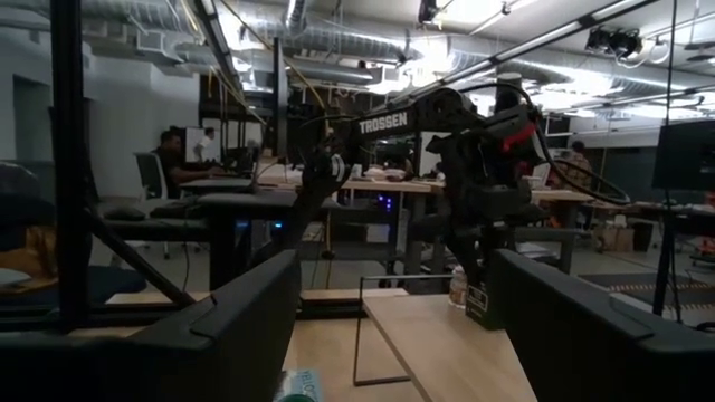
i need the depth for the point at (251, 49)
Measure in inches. 184.1 inches
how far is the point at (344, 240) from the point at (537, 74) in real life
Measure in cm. 355.1 centimeters
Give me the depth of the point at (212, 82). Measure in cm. 524.5 centimeters
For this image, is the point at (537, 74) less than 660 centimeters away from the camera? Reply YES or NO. YES
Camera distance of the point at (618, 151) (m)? 5.139 meters
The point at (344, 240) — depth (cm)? 330.5 centimeters
